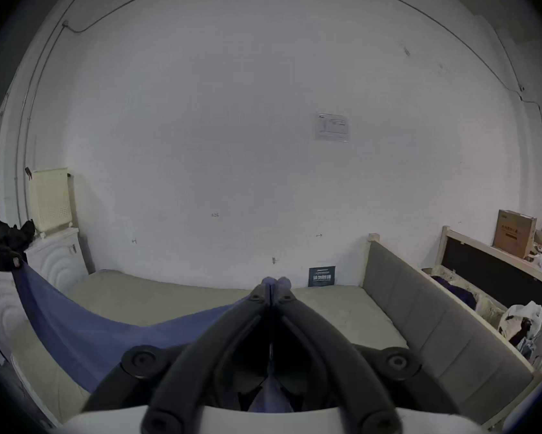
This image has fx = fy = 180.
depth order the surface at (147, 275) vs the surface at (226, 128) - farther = surface at (147, 275)
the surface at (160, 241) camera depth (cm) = 103.8
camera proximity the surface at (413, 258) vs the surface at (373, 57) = surface at (373, 57)
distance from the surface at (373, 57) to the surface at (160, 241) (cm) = 191.5
